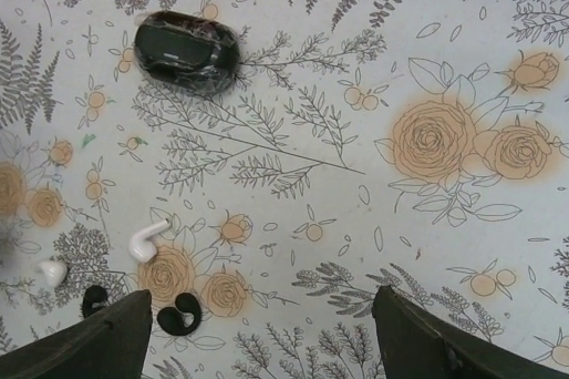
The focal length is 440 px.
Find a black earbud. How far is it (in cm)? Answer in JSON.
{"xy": [169, 317], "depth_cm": 25.7}
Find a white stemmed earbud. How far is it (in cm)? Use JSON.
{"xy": [142, 249], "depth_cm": 26.3}
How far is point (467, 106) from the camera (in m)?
0.218
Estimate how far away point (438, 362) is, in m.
0.096
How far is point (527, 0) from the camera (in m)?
0.211
